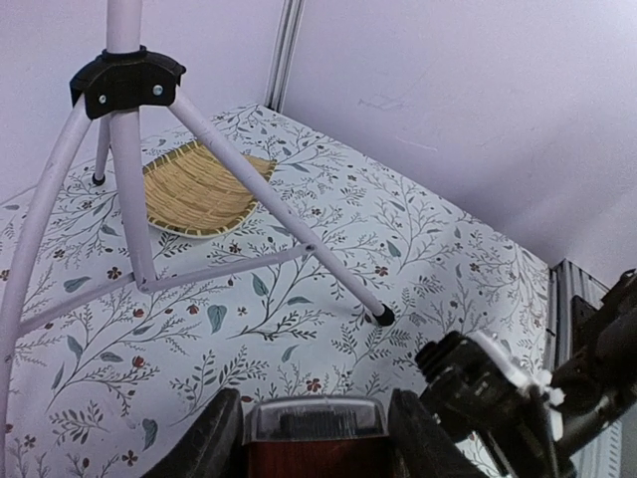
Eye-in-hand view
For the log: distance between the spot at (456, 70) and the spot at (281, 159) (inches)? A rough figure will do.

14 inches.

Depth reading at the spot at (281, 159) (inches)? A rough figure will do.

22 inches.

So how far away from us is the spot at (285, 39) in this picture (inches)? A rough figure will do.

26 inches.

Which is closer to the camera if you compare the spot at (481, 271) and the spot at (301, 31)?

The spot at (481, 271).

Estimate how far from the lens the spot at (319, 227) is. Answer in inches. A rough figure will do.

18 inches.

